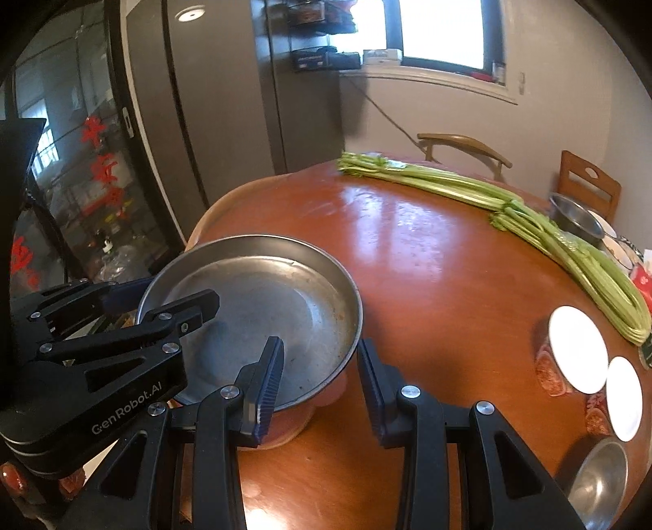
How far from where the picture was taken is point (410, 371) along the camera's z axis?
218 millimetres

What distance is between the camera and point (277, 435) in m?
0.170

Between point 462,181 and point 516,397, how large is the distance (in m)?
0.401

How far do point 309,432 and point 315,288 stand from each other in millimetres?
125

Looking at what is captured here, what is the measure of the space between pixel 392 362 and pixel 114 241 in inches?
67.00

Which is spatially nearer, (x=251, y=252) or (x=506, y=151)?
(x=251, y=252)

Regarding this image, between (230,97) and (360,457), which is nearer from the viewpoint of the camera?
(360,457)

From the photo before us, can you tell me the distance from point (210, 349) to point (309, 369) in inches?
2.54

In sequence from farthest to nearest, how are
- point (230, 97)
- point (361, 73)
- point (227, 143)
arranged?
point (361, 73) > point (227, 143) > point (230, 97)

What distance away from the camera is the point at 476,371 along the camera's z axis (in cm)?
20.7

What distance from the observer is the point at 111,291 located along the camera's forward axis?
0.112 metres

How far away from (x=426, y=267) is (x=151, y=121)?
4.728ft

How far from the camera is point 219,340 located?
15.0cm

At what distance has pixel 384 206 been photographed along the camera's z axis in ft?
1.401

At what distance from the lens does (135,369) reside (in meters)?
0.062

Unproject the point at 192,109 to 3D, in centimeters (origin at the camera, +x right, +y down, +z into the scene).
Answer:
(-53.1, -69.7, 75.6)

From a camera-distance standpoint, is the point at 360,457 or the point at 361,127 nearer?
the point at 360,457

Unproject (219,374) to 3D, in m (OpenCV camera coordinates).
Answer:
(-0.062, 0.058, 0.136)

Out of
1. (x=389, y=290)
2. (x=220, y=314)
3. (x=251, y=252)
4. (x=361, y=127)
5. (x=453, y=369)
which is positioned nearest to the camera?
(x=220, y=314)

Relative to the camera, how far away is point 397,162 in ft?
1.559

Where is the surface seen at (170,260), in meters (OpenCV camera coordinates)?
(-1.078, -0.128, 1.545)

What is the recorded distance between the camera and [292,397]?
0.125 m

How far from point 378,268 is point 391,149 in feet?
3.818
